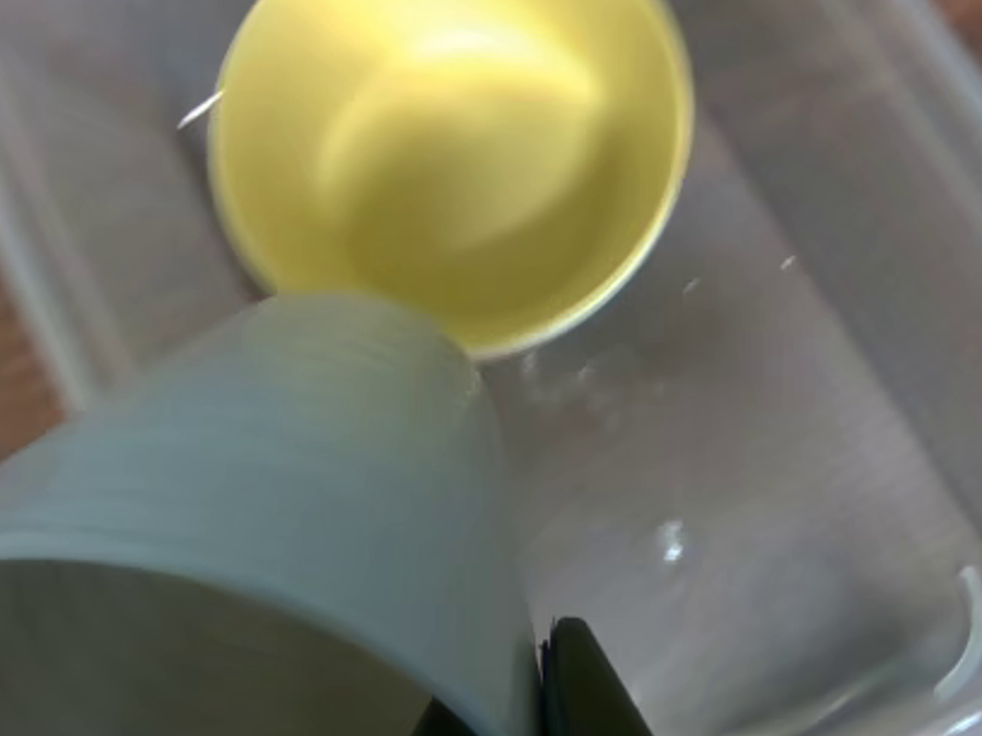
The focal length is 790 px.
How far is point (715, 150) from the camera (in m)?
0.250
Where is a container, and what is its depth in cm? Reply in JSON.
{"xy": [903, 522], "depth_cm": 23.3}
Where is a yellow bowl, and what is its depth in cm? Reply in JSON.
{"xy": [452, 126], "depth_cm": 24.5}
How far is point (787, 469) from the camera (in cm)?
23.8
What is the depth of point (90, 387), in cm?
16.4
